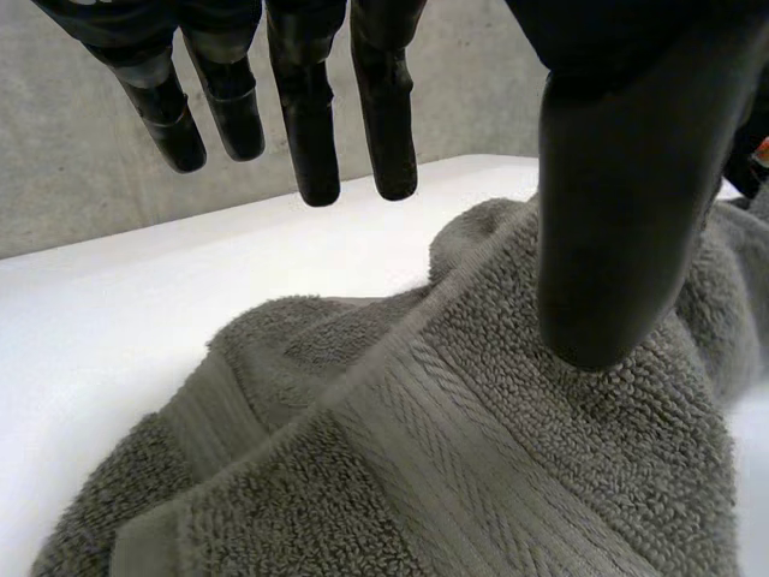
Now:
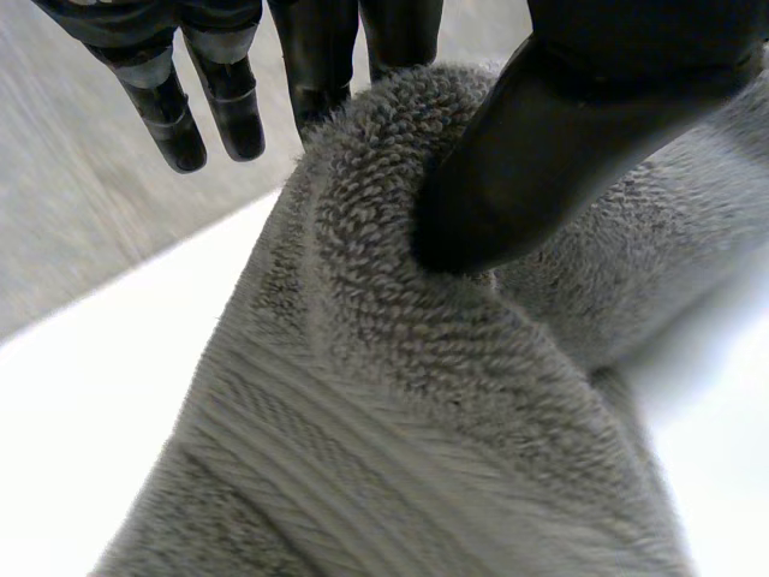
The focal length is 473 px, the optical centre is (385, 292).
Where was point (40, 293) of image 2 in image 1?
[47, 226]
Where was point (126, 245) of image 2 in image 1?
[143, 204]
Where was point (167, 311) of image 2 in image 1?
[165, 271]
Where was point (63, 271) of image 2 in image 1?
[76, 210]
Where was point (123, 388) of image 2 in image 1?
[103, 327]
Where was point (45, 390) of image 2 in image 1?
[26, 312]
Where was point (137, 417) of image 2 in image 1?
[110, 355]
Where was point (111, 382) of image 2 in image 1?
[93, 319]
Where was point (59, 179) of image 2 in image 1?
[99, 125]
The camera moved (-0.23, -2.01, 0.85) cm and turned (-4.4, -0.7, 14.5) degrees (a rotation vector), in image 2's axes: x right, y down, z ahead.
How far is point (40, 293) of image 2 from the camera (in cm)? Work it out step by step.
Match in image 1: (47, 226)
Lens distortion: small
With the camera's turn undone = (47, 226) rotated by (4.4, 0.7, -14.5) degrees = (43, 276)
Disparity in y = 276 - 293 = -17 px
Pixels from centre = 276 - 292 = -16 px
Depth = (focal length × move down - pixels from centre × move ahead) / disparity = (473 × (-2.01) - (-16) × 0.85) / (-17) = (-950.73 - (-13.6)) / (-17) = -937.13 / (-17) = 55.1 cm
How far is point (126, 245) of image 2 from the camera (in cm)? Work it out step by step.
Match in image 1: (143, 204)
Lens distortion: small
With the camera's turn undone = (143, 204) rotated by (4.4, 0.7, -14.5) degrees = (128, 230)
Disparity in y = 230 - 245 = -15 px
Pixels from centre = 230 - 292 = -62 px
Depth = (focal length × move down - pixels from centre × move ahead) / disparity = (473 × (-2.01) - (-62) × 0.85) / (-15) = (-950.73 - (-52.7)) / (-15) = -898.03 / (-15) = 59.9 cm
